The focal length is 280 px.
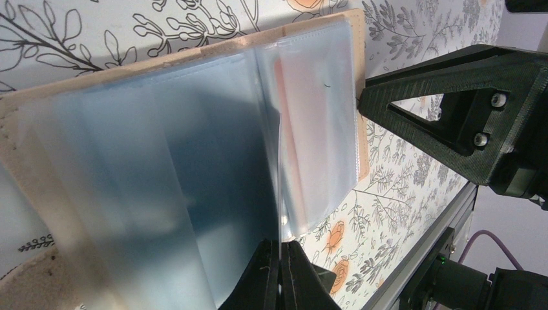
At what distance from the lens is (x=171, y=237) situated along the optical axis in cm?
9.8

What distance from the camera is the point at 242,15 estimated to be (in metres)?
0.11

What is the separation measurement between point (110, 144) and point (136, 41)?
3.2cm

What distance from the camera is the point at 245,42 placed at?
10.9cm

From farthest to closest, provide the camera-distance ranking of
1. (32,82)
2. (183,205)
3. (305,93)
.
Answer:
(305,93) → (183,205) → (32,82)

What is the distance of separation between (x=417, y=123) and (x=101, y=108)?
0.16 meters

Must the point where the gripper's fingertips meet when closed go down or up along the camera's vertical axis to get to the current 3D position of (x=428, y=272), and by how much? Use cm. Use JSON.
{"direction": "down", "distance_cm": 12.4}

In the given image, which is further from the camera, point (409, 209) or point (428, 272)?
point (428, 272)

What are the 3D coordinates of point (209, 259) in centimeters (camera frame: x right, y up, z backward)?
(-2.6, -4.2, -11.2)

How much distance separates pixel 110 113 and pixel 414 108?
0.825ft

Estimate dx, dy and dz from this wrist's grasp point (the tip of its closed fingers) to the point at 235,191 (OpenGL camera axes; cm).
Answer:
(-1.8, 1.9, -1.7)

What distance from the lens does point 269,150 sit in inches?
4.80

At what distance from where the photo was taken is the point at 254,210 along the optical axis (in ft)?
0.40

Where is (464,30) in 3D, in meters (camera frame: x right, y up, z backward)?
(0.220, 0.144, -0.321)

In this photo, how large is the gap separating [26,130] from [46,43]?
0.073ft

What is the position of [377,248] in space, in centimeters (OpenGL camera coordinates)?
(9.5, -8.8, -25.9)

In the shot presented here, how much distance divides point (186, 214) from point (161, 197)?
12 mm

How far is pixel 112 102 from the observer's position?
0.08m

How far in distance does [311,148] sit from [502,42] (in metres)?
0.59

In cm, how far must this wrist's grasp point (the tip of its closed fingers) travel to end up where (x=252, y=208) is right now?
3.0

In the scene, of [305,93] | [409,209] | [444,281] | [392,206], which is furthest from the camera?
[444,281]

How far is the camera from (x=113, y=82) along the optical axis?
0.258ft

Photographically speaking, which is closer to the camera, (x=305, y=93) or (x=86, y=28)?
(x=86, y=28)

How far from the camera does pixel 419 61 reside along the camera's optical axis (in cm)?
24.2

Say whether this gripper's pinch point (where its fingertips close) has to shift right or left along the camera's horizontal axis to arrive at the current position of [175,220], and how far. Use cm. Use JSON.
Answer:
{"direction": "left", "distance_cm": 3.7}

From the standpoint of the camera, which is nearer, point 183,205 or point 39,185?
point 39,185

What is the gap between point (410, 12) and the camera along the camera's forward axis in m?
0.21
